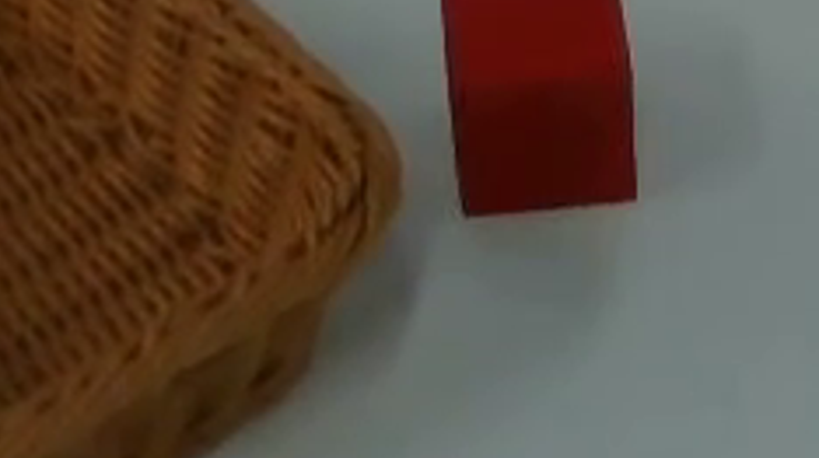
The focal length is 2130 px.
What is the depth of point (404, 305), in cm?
56.4
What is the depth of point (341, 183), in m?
0.501
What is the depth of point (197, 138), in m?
0.564
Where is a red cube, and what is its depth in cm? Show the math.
Location: (530, 29)
Edges: (448, 91), (633, 75)
Size in the image = √((633 − 448)² + (91 − 75)²) = 186 px
Actual size ≈ 4.8 cm
Depth = focal length × actual size / size in the image = 2130 × 4.8 / 186 = 55.0 cm
